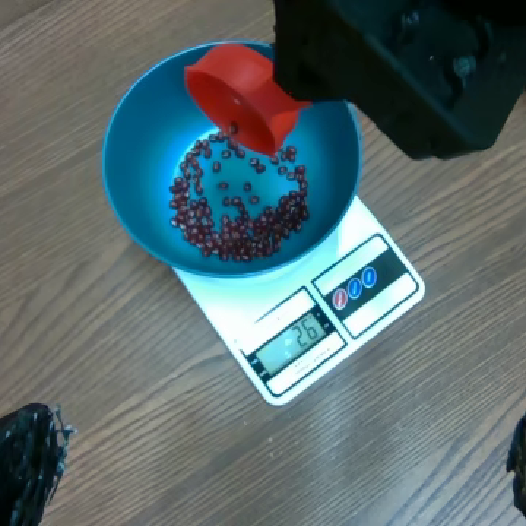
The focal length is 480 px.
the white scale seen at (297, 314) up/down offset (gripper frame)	down 12.1 cm
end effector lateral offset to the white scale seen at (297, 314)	right 0.5 cm
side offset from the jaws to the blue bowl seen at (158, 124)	left 9.7 cm
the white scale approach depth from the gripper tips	23.6 cm
